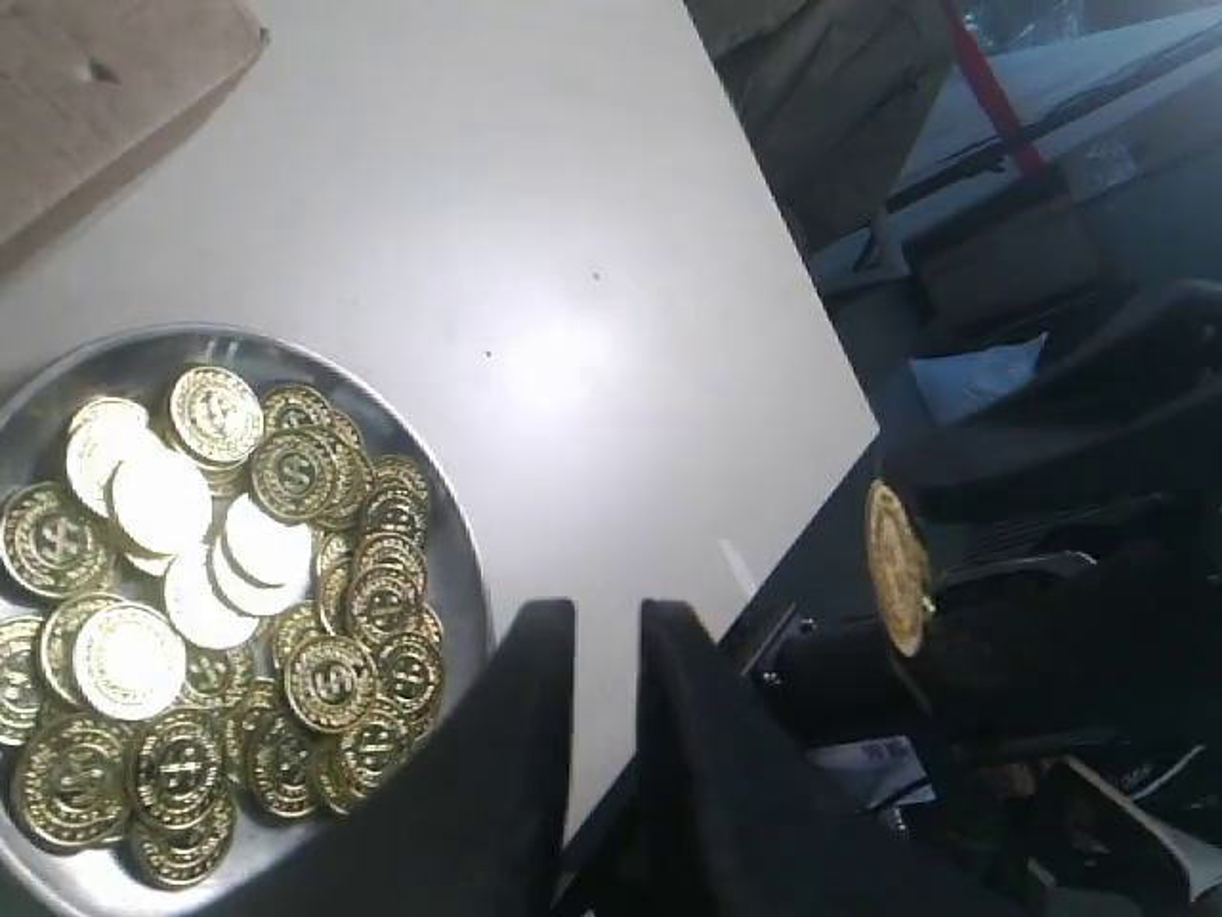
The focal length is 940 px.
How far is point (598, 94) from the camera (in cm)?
67.8
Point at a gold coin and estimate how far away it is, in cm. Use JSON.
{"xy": [329, 673], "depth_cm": 32.8}
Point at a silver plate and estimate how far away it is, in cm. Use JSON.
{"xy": [134, 363], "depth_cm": 30.9}
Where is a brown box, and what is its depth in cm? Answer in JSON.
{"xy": [107, 81], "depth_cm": 21.9}
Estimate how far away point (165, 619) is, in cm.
29.0
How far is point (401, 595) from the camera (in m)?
0.36
